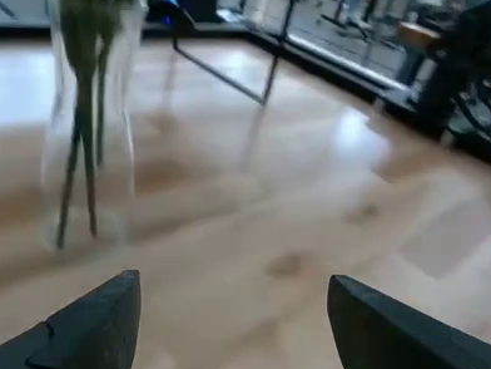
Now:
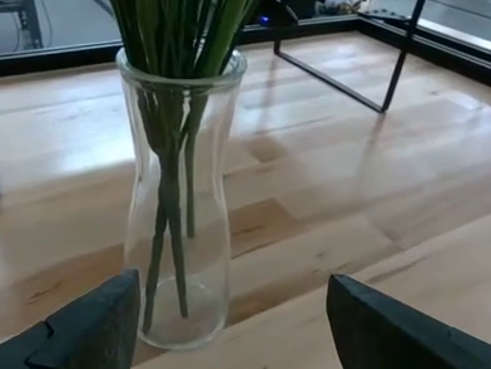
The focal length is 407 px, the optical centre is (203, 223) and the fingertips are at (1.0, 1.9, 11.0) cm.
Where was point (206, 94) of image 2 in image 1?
[118, 11]
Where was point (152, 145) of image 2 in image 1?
[70, 62]
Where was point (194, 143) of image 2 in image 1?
[107, 69]
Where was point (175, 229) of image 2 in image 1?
[88, 152]
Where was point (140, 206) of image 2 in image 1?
[57, 127]
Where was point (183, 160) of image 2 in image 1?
[96, 84]
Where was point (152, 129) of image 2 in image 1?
[71, 47]
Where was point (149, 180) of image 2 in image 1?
[64, 97]
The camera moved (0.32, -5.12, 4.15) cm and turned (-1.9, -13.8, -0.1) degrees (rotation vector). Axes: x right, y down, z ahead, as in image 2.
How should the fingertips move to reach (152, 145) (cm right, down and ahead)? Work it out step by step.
In image 1: (70, 62)
Lens distortion: small
Without the rotation = (70, 62) rotated by (1.9, 13.8, 0.1) degrees = (172, 54)
Shift in y = 54 - 145 = -91 px
Pixels from centre = 54 - 223 = -169 px
Depth = (focal length * move down - pixels from centre * move ahead) / shift = (407 * (-5.12) - (-169) * 4.15) / (-91) = (-2083.84 - (-701.35)) / (-91) = -1382.49 / (-91) = 15.2 cm
Right of the camera = (x - centre x) * depth / focal length = (152 - 203) * 15.2 / 407 = -1.9 cm
Down from the camera = (y - centre y) * depth / focal length = (145 - 223) * 15.2 / 407 = -2.9 cm
Offset = (right, down, depth) - fingertips = (-1.9, -2.9, 15.2) - (1.0, 1.9, 11.0) = (-2.9, -4.8, 4.2) cm
Would closing now pinch that exact spot? no
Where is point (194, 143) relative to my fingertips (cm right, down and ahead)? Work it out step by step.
In image 1: (107, 69)
Lens distortion: small
Without the rotation = (107, 69) rotated by (1.9, 13.8, 0.1) degrees = (206, 58)
Shift in y = 58 - 143 = -85 px
Pixels from centre = 58 - 223 = -165 px
Depth = (focal length * move down - pixels from centre * move ahead) / shift = (407 * (-5.12) - (-165) * 4.15) / (-85) = (-2083.84 - (-684.75)) / (-85) = -1399.09 / (-85) = 16.5 cm
Right of the camera = (x - centre x) * depth / focal length = (194 - 203) * 16.5 / 407 = -0.4 cm
Down from the camera = (y - centre y) * depth / focal length = (143 - 223) * 16.5 / 407 = -3.2 cm
Offset = (right, down, depth) - fingertips = (-0.4, -3.2, 16.5) - (1.0, 1.9, 11.0) = (-1.4, -5.1, 5.5) cm
Would closing now pinch that exact spot? no
